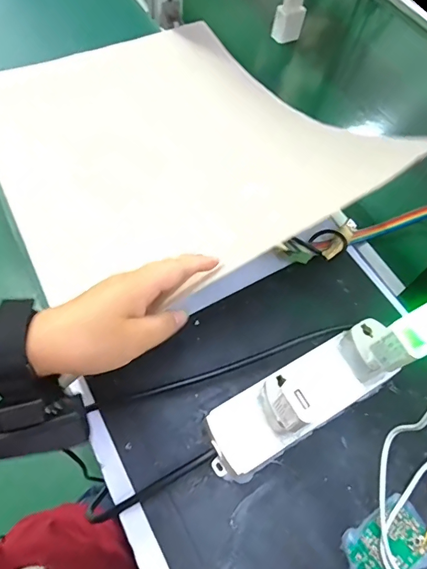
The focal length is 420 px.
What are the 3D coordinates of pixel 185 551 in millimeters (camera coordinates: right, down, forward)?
(-20, 195, 309)

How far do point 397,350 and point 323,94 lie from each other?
91.2cm

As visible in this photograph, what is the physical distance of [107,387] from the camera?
36.0cm

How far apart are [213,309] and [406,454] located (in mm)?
209

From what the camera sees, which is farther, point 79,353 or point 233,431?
point 233,431

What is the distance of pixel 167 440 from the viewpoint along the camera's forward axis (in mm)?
347

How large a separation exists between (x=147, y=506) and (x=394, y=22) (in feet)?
3.039

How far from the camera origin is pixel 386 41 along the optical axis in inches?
32.81

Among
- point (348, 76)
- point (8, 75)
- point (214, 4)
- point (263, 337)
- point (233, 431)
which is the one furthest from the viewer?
point (214, 4)

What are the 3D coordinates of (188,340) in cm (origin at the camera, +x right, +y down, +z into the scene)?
(-2.3, 5.2, 39.0)

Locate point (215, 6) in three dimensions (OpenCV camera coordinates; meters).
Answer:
(0.009, -1.263, 1.871)

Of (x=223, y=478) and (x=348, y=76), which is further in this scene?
(x=348, y=76)

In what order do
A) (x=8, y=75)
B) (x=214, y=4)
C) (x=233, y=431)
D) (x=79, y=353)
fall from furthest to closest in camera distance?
(x=214, y=4) → (x=8, y=75) → (x=233, y=431) → (x=79, y=353)

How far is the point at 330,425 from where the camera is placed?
36.0 cm

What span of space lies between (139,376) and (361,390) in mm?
188

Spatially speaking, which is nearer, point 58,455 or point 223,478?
point 223,478

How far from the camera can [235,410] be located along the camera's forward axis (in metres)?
0.330

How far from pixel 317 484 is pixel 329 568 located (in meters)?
0.055

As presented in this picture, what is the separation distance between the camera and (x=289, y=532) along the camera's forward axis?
0.321 m

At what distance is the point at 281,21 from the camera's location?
2.008 feet

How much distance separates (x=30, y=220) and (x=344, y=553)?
540 mm

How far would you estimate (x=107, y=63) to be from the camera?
1.931ft

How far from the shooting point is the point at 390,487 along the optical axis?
0.337m
